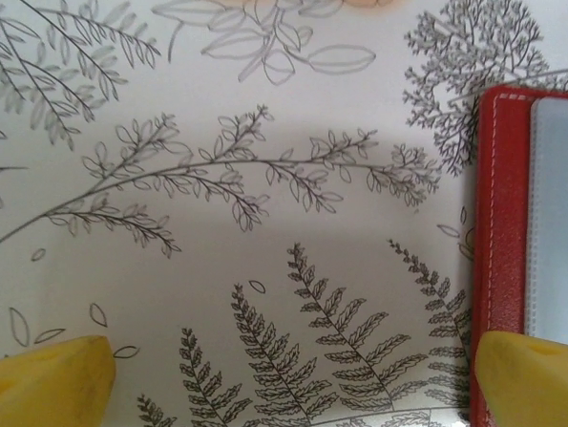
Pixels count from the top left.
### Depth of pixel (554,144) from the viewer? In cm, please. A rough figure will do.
11

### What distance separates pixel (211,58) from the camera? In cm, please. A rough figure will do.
10

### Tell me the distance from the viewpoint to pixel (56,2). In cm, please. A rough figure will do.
10

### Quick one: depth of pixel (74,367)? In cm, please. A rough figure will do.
8

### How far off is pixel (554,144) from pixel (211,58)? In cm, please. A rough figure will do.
10

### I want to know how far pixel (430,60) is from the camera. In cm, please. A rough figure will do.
11

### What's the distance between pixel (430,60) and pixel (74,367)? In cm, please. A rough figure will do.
12

